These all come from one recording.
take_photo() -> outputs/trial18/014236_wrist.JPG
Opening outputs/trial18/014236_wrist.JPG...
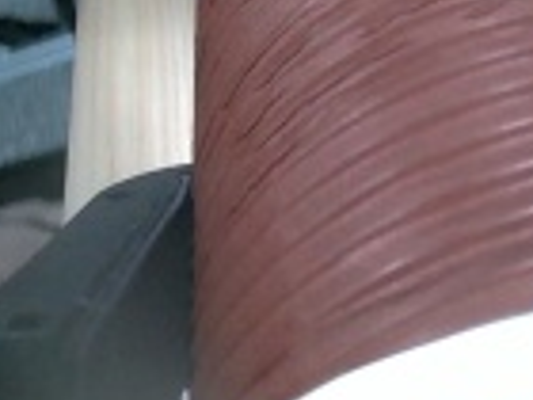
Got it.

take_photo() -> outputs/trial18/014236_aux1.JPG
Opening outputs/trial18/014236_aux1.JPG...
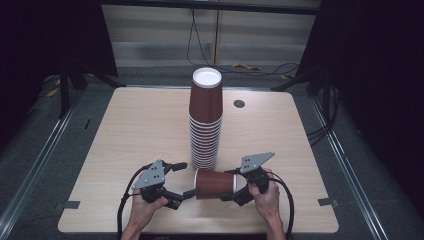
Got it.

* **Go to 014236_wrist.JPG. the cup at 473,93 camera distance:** 6 cm
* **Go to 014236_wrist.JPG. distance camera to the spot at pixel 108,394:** 7 cm
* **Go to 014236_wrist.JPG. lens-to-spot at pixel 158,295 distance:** 8 cm
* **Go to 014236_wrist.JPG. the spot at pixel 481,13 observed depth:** 7 cm
